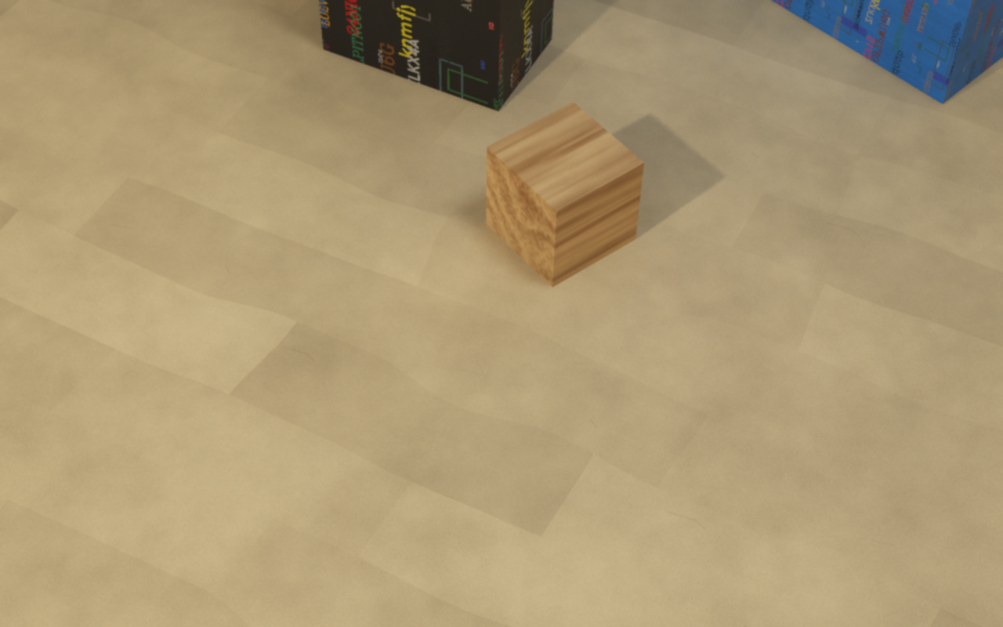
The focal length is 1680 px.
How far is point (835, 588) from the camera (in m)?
0.67
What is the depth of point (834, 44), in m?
0.89
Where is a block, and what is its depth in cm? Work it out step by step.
Pixel: (563, 193)
Endpoints: (494, 231), (632, 152)
Span in pixels = sqrt((632 - 494)^2 + (231 - 152)^2) = 159 px
True span ≈ 7.7 cm
Distance = focal length * true span / span in pixels = 1680 * 7.7 / 159 = 81.4 cm
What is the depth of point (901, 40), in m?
0.85
